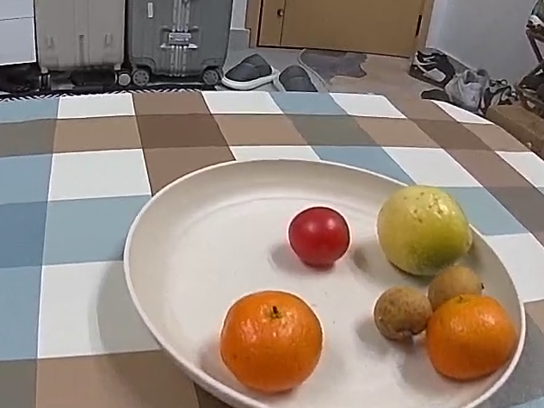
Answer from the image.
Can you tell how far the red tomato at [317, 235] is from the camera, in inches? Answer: 10.6 in
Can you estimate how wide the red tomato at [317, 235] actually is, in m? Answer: 0.031 m
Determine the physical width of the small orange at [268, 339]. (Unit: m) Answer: 0.041 m
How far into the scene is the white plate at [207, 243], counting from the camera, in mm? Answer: 291 mm
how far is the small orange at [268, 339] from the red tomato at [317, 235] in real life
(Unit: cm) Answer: 8.8 cm
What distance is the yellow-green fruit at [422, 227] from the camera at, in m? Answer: 0.257 m
